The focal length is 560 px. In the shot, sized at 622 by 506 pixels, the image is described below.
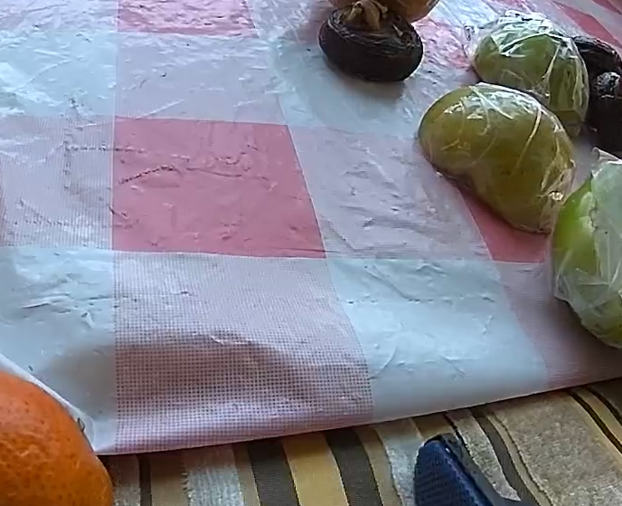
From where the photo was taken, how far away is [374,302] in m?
0.145

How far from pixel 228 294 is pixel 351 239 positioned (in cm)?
4.3

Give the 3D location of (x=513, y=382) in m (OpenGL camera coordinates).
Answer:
(0.055, -0.033, -0.139)

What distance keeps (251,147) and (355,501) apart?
0.109 meters

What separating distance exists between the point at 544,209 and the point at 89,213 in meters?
0.147

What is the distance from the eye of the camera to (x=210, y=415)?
0.111 metres

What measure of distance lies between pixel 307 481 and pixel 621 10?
638 millimetres

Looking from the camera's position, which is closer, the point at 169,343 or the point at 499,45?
the point at 169,343

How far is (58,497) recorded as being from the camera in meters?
0.070

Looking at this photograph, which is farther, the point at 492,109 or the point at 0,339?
the point at 492,109

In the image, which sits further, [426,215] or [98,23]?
[98,23]

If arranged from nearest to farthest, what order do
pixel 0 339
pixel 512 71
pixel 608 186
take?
pixel 0 339 → pixel 608 186 → pixel 512 71

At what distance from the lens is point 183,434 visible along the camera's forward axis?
0.107 meters

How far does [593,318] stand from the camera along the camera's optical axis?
5.71 inches

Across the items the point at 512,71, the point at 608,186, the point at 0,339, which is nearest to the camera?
the point at 0,339

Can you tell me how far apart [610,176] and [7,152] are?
0.184m

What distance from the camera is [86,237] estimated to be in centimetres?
13.2

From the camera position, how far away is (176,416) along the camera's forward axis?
109 mm

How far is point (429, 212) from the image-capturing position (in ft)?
0.578

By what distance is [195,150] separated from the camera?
164 mm

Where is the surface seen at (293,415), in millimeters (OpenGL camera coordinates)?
(-3, -34, -116)

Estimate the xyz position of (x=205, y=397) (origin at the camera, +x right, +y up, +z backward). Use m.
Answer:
(-0.022, -0.030, -0.113)

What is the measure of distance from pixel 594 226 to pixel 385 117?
0.089 m
